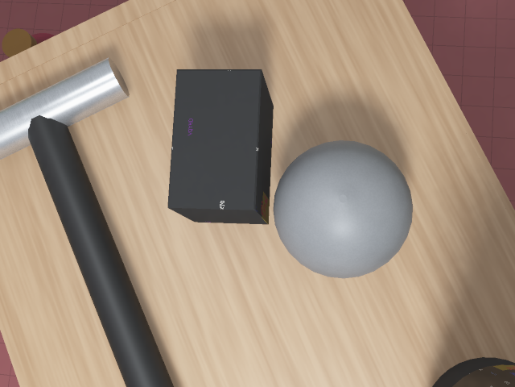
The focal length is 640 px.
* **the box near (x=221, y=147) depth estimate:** 33 cm
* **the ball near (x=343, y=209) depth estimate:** 31 cm
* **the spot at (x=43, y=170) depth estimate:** 39 cm
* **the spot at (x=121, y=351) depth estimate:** 36 cm
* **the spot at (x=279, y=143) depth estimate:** 39 cm
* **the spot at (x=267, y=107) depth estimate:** 36 cm
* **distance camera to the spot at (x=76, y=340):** 39 cm
